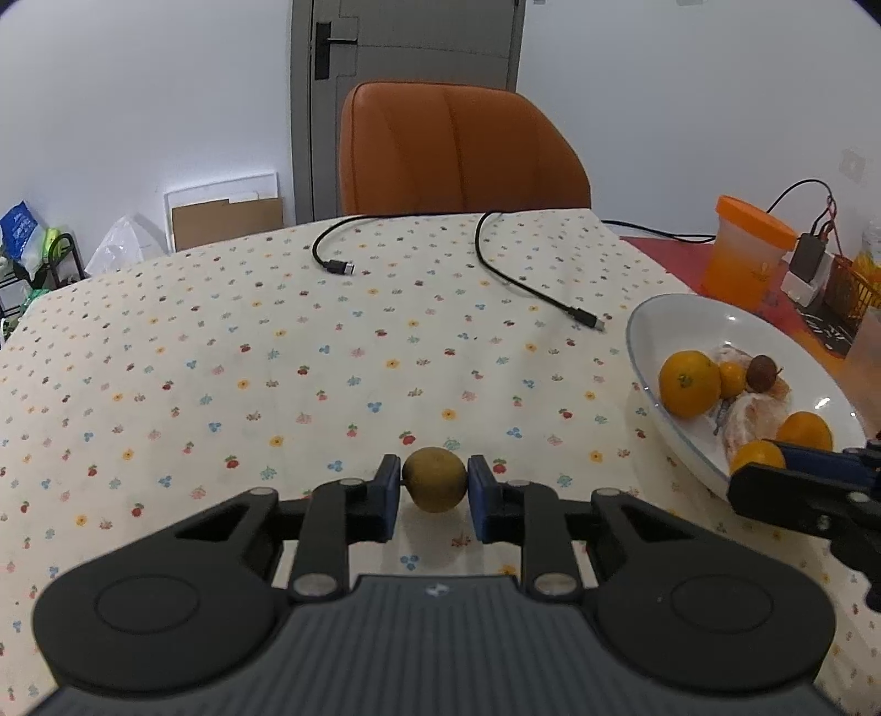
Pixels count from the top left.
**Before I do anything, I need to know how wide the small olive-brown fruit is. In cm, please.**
2.2 centimeters

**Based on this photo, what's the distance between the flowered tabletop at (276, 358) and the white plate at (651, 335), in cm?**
23.1 centimeters

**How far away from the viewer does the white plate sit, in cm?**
23.2 centimeters

